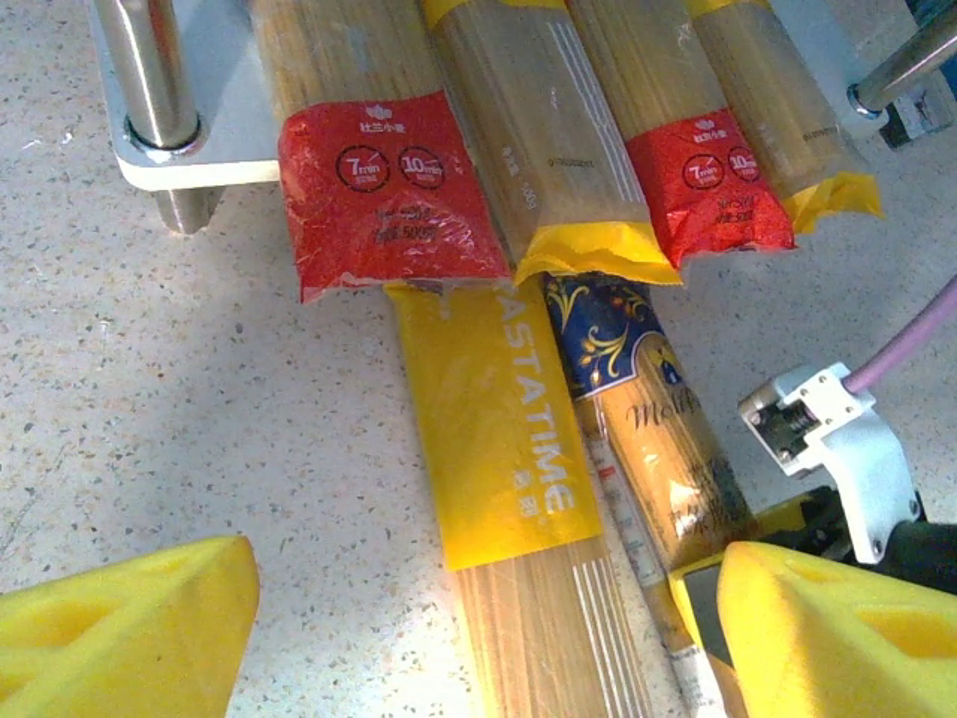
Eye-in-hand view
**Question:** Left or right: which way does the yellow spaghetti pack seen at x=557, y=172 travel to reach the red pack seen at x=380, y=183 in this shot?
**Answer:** Left

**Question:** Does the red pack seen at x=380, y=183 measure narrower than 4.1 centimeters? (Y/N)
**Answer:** N

